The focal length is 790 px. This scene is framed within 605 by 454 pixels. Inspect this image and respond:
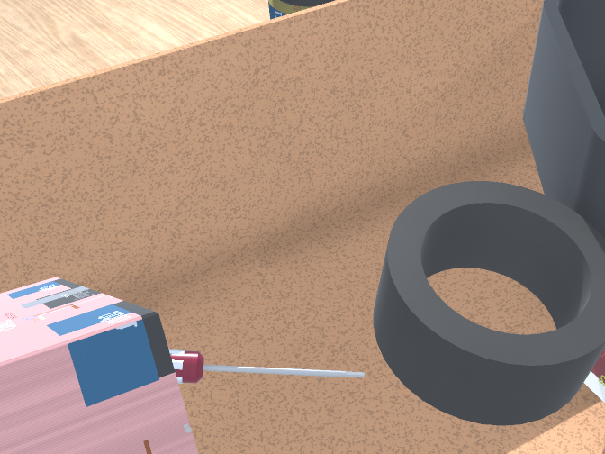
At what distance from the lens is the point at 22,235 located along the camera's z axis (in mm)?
472

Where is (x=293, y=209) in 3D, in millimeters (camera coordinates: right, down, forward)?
(-6, -13, 564)

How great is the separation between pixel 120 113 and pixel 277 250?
162mm

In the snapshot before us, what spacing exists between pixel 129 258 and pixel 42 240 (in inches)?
2.32

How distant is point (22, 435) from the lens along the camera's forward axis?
0.659 feet

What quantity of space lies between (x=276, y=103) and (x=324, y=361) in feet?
0.543

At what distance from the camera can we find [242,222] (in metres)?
0.548

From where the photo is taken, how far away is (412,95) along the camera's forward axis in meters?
0.557

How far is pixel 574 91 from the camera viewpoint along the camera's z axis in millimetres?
381

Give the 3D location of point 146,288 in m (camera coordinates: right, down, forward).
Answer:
(-0.106, 0.042, 0.541)

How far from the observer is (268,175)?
0.536 meters

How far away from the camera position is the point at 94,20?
267.8 cm

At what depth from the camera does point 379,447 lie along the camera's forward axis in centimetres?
43.7

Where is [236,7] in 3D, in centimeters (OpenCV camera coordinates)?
(-22.3, -73.9, 267.6)

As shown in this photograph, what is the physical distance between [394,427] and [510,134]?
287mm

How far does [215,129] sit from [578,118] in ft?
0.727

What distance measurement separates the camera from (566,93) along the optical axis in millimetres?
395
